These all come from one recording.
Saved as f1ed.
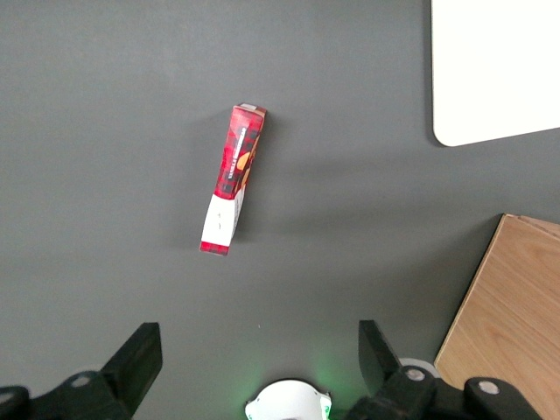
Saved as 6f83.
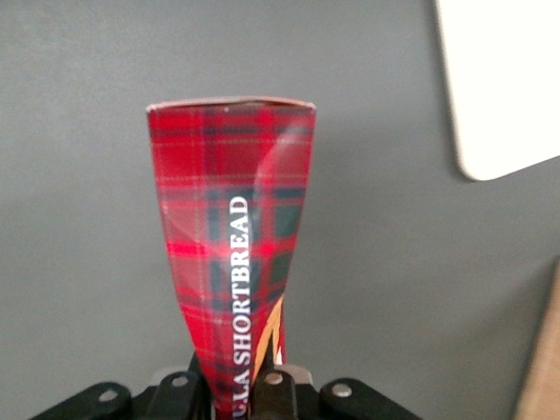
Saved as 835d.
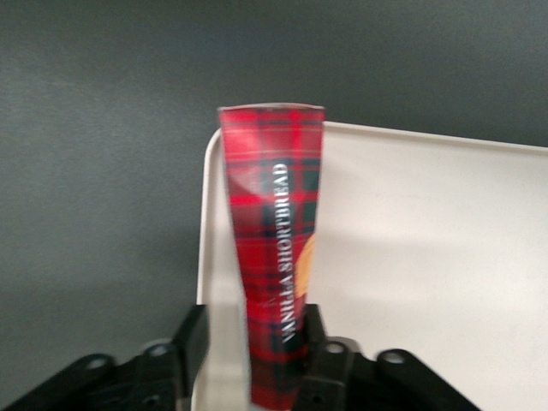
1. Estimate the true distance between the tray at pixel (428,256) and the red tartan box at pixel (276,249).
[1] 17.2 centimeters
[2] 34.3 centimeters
[1]
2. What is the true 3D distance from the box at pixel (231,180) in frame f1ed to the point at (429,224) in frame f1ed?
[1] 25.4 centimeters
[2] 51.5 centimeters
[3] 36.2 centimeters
[3]
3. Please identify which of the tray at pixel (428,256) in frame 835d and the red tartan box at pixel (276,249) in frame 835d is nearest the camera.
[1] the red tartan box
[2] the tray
[1]
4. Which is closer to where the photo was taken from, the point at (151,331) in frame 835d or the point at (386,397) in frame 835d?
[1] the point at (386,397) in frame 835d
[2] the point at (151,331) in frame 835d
[1]
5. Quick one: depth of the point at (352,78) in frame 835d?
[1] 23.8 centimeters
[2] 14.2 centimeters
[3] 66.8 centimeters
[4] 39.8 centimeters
[1]
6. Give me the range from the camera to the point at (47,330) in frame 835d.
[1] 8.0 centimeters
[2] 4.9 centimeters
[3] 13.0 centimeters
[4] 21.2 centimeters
[4]
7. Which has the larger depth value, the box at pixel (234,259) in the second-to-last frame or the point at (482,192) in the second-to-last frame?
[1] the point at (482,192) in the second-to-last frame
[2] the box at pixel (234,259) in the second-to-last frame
[1]
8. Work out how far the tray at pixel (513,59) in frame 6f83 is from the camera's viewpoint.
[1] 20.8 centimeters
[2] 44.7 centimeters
[2]
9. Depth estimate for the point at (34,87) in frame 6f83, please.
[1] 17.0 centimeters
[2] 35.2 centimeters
[2]
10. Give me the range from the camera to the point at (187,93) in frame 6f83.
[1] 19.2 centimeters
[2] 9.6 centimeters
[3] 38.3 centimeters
[3]
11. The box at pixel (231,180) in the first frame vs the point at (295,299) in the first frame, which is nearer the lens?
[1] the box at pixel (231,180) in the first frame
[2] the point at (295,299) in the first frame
[1]
